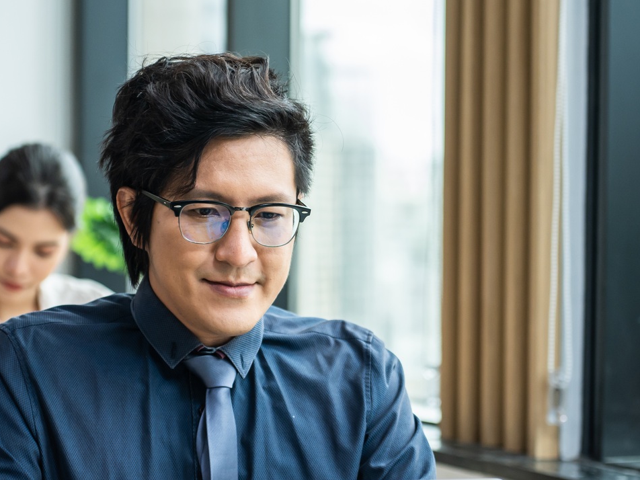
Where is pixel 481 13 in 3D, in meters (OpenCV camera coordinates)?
(0.34, -0.48, 2.72)

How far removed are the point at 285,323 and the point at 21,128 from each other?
12.0 ft

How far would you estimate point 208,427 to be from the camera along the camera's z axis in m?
1.51

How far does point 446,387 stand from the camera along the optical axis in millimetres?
2796

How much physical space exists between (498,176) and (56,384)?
1.36 meters

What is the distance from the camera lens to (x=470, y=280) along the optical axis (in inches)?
106

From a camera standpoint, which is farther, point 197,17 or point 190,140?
point 197,17

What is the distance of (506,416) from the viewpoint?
100 inches

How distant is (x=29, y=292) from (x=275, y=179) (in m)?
1.49

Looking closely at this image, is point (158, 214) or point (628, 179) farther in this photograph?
point (628, 179)

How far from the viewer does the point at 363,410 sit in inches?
64.0

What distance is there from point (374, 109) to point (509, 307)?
4.27ft

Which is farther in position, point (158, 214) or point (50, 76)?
point (50, 76)

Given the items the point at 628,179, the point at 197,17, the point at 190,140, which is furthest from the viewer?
the point at 197,17

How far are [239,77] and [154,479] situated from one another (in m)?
0.50

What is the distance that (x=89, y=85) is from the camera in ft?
17.0

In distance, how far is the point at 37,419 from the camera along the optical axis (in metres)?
1.47

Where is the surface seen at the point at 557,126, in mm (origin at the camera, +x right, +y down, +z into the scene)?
(452, -216, 2413)

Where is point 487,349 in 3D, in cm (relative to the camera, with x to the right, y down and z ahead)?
(35, 23, 262)

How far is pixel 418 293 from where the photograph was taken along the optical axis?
349cm

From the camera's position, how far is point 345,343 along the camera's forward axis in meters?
1.69

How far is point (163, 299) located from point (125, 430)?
0.17 metres

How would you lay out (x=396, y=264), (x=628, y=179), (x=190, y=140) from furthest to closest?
1. (x=396, y=264)
2. (x=628, y=179)
3. (x=190, y=140)
